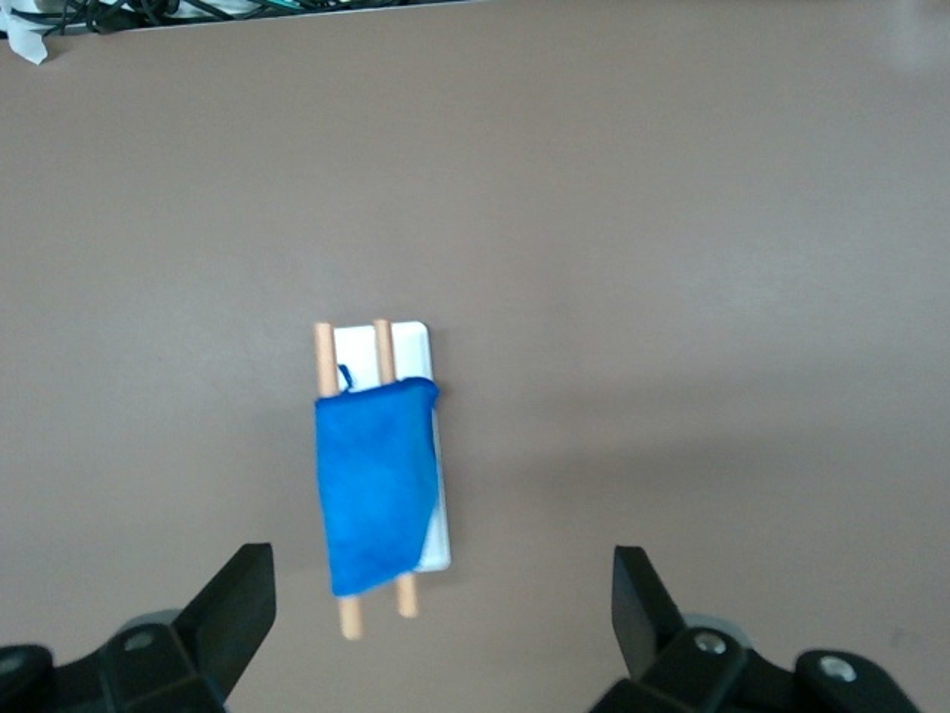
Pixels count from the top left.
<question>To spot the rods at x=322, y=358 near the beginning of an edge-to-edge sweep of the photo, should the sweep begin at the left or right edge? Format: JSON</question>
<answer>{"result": "left"}</answer>
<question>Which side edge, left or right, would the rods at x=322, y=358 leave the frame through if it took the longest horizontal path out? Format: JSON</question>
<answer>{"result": "right"}</answer>
